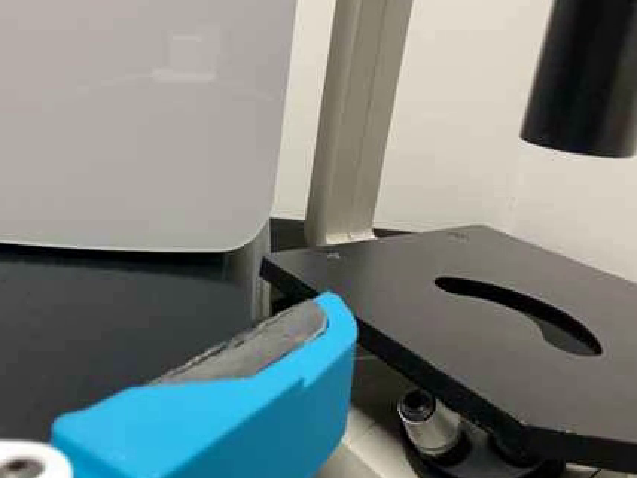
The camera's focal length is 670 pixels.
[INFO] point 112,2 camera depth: 38.4 centimetres.
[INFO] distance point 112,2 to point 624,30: 26.8 centimetres.
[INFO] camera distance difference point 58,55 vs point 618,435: 14.8 centimetres.
